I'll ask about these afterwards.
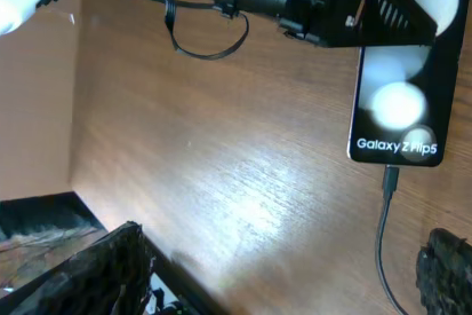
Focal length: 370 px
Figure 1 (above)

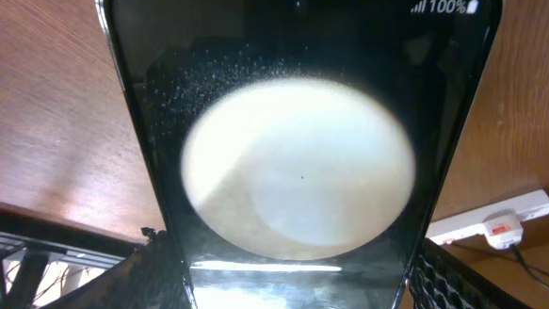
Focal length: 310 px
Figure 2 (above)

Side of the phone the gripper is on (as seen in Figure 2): left
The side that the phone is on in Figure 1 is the right.
